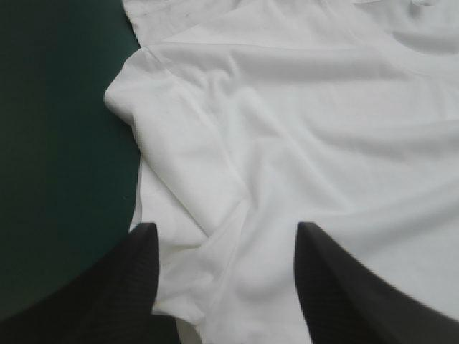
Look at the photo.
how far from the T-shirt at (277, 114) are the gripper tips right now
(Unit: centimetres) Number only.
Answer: 17.7
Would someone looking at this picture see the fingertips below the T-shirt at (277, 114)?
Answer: yes
